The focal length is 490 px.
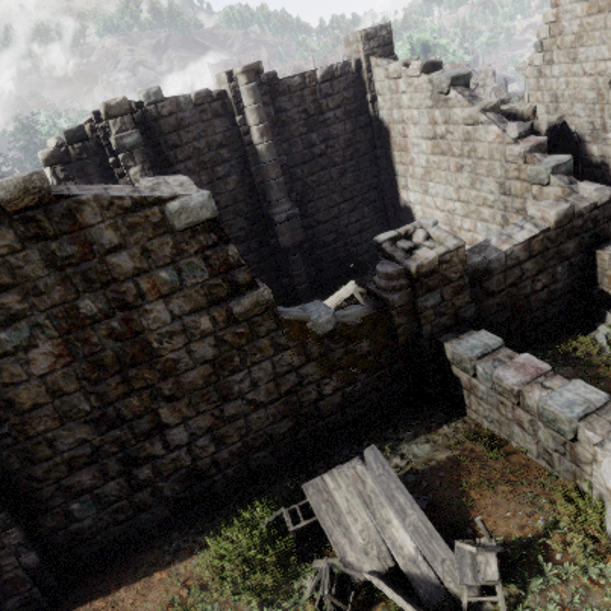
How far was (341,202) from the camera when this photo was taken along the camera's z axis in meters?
19.1

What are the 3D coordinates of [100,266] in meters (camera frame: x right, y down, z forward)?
(-3.12, -0.60, 7.60)

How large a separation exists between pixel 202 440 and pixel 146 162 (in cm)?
944

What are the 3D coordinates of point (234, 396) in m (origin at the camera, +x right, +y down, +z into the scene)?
(-1.33, 1.73, 9.21)

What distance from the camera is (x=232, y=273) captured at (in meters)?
8.44

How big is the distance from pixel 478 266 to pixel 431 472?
4.45m

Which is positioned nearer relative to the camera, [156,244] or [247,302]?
[156,244]

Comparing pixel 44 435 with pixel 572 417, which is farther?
pixel 44 435

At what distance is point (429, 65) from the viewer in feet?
49.3

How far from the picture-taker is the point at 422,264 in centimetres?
943

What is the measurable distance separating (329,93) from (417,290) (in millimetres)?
10810

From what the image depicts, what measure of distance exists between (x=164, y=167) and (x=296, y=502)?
11812 mm

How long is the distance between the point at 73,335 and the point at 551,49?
1740cm

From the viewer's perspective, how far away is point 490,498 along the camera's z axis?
315 inches

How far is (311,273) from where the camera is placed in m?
19.2

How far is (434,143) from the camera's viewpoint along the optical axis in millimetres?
15658

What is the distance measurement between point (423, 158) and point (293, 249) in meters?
5.64

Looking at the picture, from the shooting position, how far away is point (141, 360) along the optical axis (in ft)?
27.3

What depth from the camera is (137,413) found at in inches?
338

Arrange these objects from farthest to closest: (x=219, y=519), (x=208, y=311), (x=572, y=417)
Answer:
(x=219, y=519) → (x=208, y=311) → (x=572, y=417)

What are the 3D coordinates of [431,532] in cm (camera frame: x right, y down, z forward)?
(192, 345, 719)

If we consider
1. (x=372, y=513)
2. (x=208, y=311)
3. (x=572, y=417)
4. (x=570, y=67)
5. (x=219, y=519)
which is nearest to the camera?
(x=572, y=417)

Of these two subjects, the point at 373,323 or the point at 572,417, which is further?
the point at 373,323
